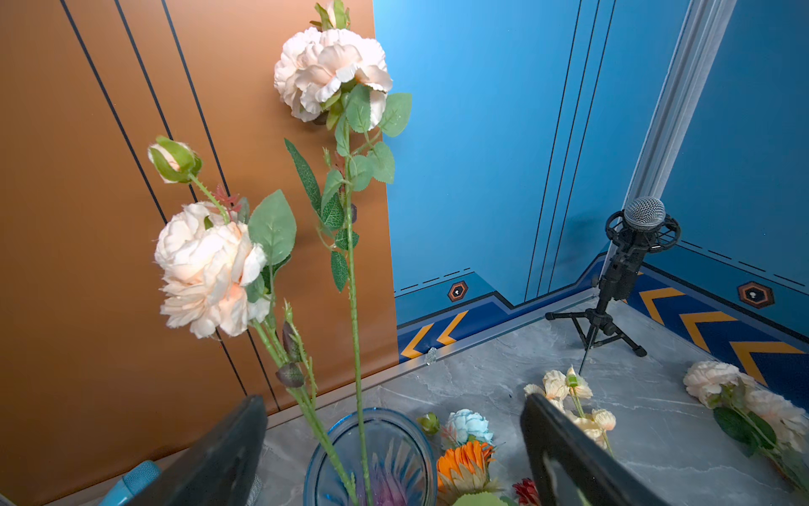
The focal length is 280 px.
Which way must you shift to be aligned with the stem at x=223, y=211: left or right? -> left
As viewed from the wrist camera, by how much is the stem at x=223, y=211 above or below the gripper's line? -> 20mm up
In the gripper frame, how far must I translate up or down so I'm aligned with the vase at x=400, y=454? -> 169mm down
Given the gripper's current pointing direction, how far ahead of the fingertips is the vase at x=400, y=454? -> roughly 80mm
How far must the arm move sideways so the gripper is aligned with the vase at x=400, y=454? -> 4mm to the right
How much reach is still needed along the approach axis to get level with the stem at x=223, y=211? -> roughly 126mm
